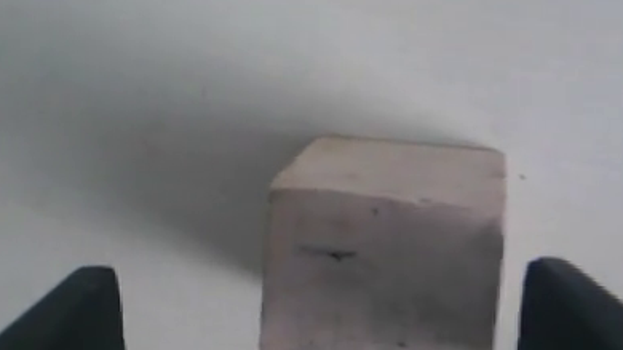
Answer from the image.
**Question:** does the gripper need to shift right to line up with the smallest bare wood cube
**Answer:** Yes.

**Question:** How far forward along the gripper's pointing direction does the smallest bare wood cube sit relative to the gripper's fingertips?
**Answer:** Around 0.9 cm.

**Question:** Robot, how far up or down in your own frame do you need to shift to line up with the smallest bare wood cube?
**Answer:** 0.7 cm up.

